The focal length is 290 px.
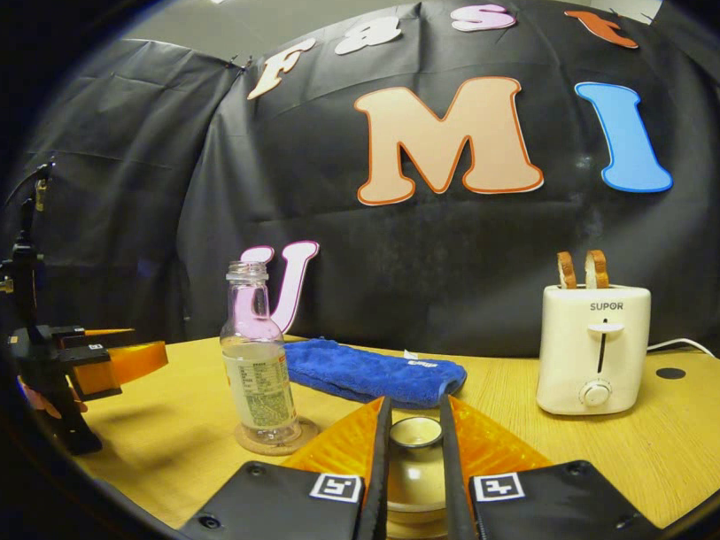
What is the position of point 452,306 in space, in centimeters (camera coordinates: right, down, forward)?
(19.4, 8.9, 57.7)

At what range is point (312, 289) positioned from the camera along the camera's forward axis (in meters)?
0.727

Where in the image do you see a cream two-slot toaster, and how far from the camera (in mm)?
(594, 350), 214 mm

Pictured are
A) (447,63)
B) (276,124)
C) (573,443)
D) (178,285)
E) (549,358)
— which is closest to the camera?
(573,443)

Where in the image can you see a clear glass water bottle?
(258, 367)

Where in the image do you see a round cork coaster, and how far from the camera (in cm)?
[266, 449], 22.6 cm

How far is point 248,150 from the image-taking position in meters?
0.864

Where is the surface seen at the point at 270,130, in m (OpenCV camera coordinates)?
(-0.324, -0.518, 0.817)

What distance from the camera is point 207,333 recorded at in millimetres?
966

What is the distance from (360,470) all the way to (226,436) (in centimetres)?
27.3

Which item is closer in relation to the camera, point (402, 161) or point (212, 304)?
point (402, 161)

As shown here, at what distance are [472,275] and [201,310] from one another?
3.217 feet

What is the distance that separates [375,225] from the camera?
2.061ft

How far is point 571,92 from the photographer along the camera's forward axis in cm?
38.6

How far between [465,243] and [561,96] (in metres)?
0.467

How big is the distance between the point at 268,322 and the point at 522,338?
0.490 m

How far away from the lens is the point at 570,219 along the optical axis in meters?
0.427

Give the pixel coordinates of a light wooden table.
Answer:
(695, 446)

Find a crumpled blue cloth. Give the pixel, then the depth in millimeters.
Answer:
(367, 373), 389 millimeters

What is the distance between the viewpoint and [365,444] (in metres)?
0.092

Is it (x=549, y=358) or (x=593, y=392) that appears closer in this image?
(x=593, y=392)

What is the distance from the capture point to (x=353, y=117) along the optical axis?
646 mm
